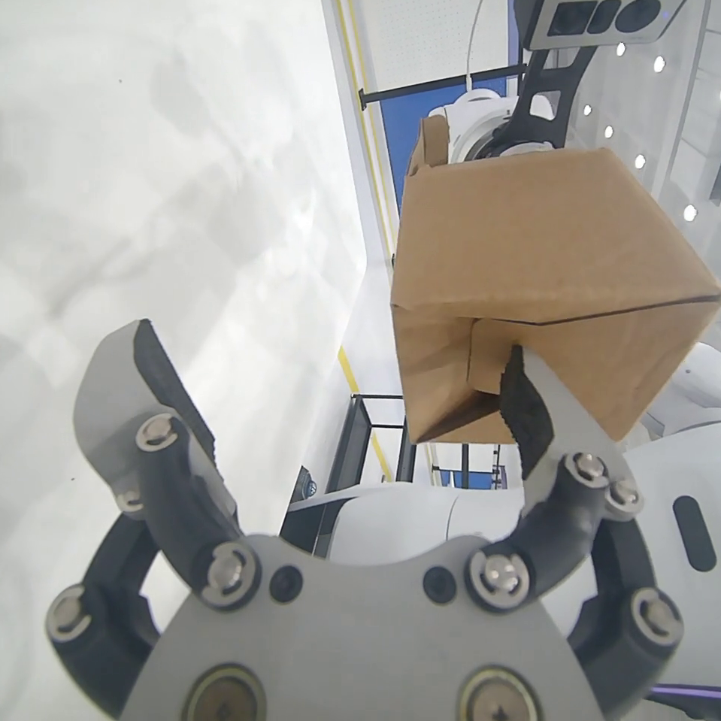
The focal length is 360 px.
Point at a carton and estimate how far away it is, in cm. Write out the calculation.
Pixel: (547, 266)
Opposite edges: (393, 275), (713, 318)
Apparent size = √((713 − 393)² + (318 − 275)²) = 323 px
Actual size ≈ 8.2 cm
Distance = focal length × actual size / apparent size = 360 × 8.2 / 323 = 9.1 cm
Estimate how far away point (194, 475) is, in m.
0.071
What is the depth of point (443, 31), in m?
2.322
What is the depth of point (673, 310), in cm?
8.5
